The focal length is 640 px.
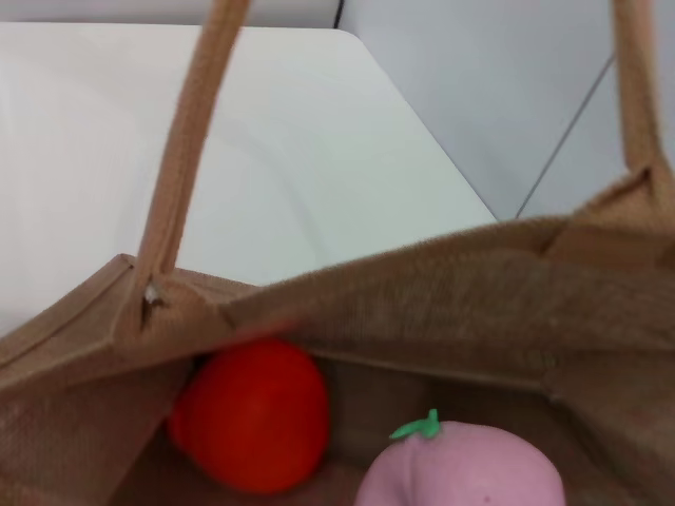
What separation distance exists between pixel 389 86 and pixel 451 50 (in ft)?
0.398

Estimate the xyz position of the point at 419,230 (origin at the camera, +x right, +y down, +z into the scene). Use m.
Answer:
(0.067, -0.022, 0.576)

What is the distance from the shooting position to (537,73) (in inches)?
20.88

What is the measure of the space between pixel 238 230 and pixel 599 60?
0.303 metres

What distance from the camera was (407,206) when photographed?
59.6cm

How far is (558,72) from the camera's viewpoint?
0.509 m

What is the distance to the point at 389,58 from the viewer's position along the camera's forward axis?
2.442 ft

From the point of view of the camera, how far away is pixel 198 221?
518 mm

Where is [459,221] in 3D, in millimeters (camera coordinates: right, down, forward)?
(108, -31, 599)

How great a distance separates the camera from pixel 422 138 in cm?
68.3

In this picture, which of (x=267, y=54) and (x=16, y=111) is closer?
(x=16, y=111)

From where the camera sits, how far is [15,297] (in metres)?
0.427

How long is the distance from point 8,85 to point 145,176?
0.164 m

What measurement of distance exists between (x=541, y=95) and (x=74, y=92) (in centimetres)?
41.6

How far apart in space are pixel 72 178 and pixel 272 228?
16.3 centimetres

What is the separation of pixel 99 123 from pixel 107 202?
0.339 feet

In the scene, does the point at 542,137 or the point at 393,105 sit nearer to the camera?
the point at 542,137

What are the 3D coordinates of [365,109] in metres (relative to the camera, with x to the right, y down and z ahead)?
(0.023, -0.159, 0.697)

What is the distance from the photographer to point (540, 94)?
0.531 meters

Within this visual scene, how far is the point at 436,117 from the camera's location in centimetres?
67.5

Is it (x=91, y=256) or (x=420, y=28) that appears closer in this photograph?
(x=91, y=256)
